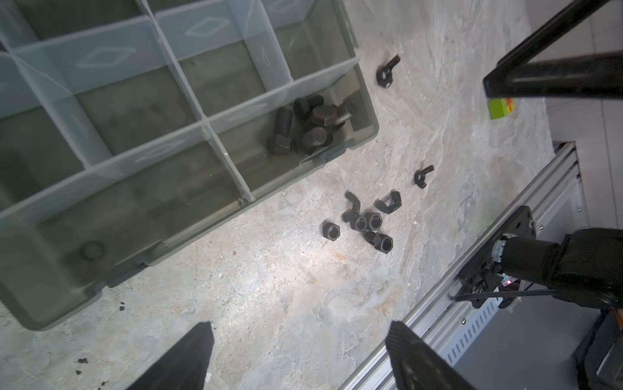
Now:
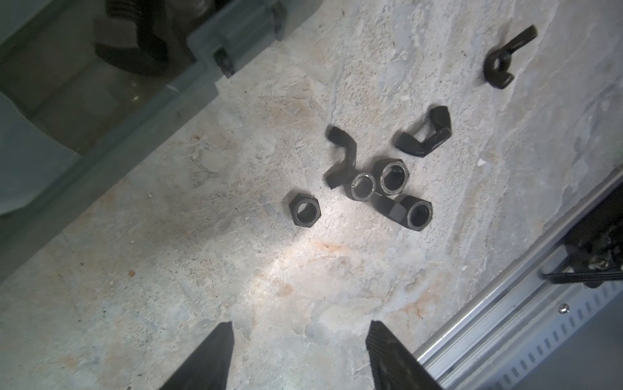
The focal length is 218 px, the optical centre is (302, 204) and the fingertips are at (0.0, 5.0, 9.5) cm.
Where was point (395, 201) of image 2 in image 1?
[376, 234]
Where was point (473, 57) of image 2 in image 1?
[409, 172]
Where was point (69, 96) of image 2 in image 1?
[239, 155]
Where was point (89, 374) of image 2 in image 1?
[184, 322]
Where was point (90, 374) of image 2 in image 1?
[185, 321]
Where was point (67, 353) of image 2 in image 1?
[178, 302]
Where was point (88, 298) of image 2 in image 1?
[205, 264]
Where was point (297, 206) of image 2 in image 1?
[329, 228]
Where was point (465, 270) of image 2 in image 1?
[409, 286]
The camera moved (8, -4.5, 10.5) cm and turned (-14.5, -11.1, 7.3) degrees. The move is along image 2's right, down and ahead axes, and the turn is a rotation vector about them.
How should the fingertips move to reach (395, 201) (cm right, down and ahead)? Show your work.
Same point in image 1: (376, 234)
Lens distortion: small, but non-square pixels can throw off triangulation
Depth ≈ 14.4 cm
Right of the camera = (x − centre x) × depth ÷ focal length = (395 − 302) × 14.4 ÷ 218 = 6.1 cm
Down from the camera = (y − centre y) × depth ÷ focal length = (201 − 204) × 14.4 ÷ 218 = -0.2 cm
From the fingertips = (right, down, depth) − fingertips = (6.1, -0.2, 14.4) − (0.0, 5.0, 9.5) = (6.1, -5.2, 4.9) cm
Between the fingers? no
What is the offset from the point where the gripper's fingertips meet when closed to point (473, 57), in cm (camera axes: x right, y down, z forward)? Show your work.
Same point in image 1: (409, 172)
Lens distortion: small, but non-square pixels can throw off triangulation
Depth ≈ 14.2 cm
Right of the camera ≈ 11.2 cm
Down from the camera ≈ -9.0 cm
From the fingertips = (right, down, depth) − fingertips = (11.2, -9.0, 14.2) − (0.0, 5.0, 9.5) = (11.2, -14.0, 4.7) cm
Between the fingers? no
